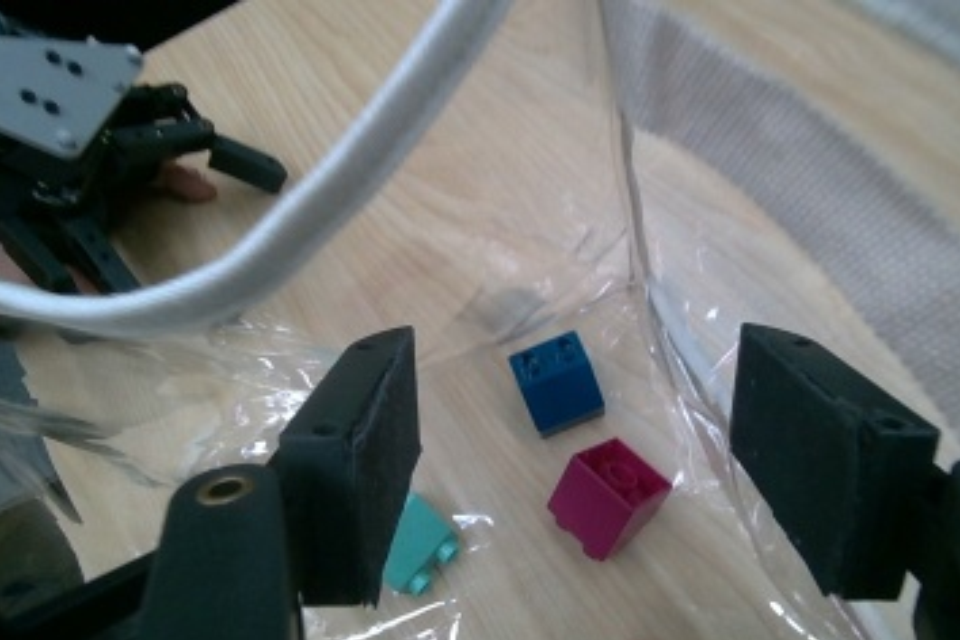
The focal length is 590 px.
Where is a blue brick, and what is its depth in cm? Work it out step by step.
Pixel: (557, 381)
Opposite edges: (541, 342), (574, 425)
Apparent size = sqrt((574 - 541)^2 + (425 - 342)^2) = 89 px
Actual size: about 3.9 cm
Depth = focal length * actual size / apparent size = 590 * 3.9 / 89 = 25.9 cm
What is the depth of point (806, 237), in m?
0.13
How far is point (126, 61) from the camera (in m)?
0.24
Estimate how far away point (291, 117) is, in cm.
37.6
